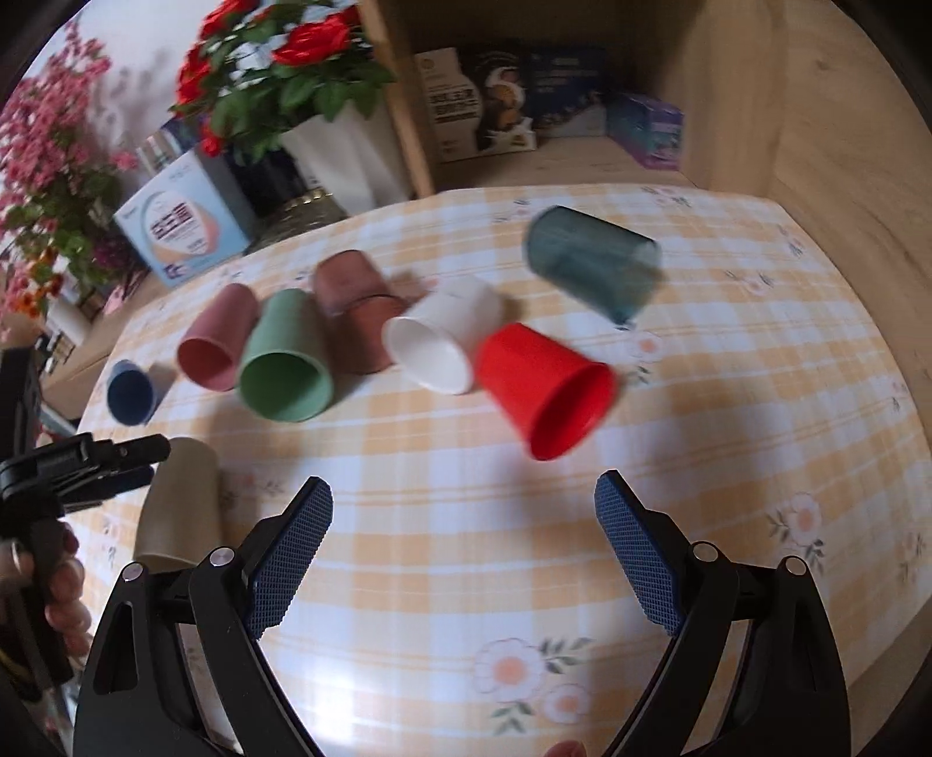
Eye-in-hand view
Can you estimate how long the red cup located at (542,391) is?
3.3 inches

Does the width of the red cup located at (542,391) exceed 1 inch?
yes

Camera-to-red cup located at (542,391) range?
6.8 inches

